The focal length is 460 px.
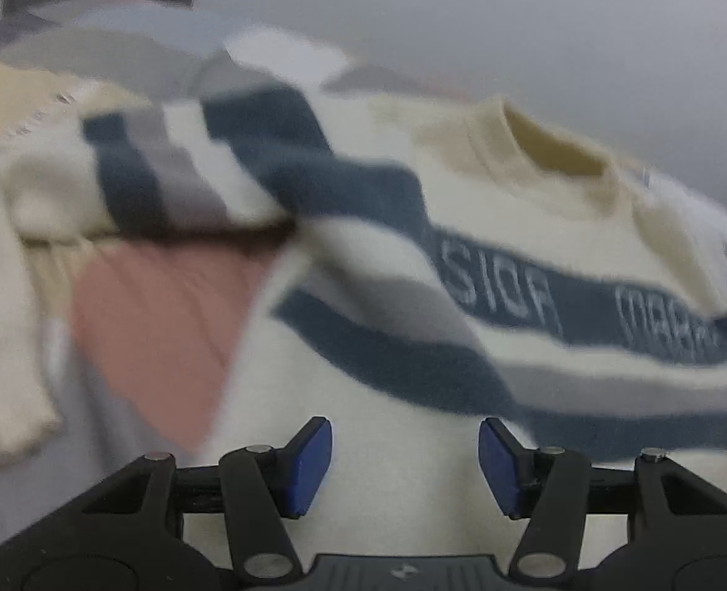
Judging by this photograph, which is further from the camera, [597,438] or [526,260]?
[526,260]

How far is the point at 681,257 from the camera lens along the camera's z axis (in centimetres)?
33.7

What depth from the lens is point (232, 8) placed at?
1.08 m

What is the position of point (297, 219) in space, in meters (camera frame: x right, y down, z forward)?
(-0.038, -0.043, 0.260)

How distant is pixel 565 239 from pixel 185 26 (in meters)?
0.61

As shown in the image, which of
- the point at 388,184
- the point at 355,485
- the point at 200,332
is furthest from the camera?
the point at 388,184

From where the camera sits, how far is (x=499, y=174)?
1.286 feet

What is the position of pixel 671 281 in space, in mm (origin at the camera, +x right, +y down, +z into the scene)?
(264, -15, 337)

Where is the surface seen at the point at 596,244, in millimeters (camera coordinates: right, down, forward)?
(192, -45, 349)

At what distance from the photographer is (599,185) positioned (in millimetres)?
398

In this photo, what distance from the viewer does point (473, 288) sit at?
0.29 metres

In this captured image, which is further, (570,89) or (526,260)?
(570,89)

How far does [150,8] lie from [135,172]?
2.033 feet

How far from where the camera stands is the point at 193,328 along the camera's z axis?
217 mm

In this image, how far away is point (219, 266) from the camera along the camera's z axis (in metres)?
0.25

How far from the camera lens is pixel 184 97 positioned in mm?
407

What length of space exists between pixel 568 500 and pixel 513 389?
6.74 inches

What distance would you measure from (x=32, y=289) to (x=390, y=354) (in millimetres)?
185

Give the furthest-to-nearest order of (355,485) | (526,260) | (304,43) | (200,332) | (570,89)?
(570,89) → (304,43) → (526,260) → (200,332) → (355,485)

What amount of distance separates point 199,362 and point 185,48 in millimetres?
487

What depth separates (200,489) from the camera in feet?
0.29

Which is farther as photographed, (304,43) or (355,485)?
(304,43)

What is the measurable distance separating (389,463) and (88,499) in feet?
0.42
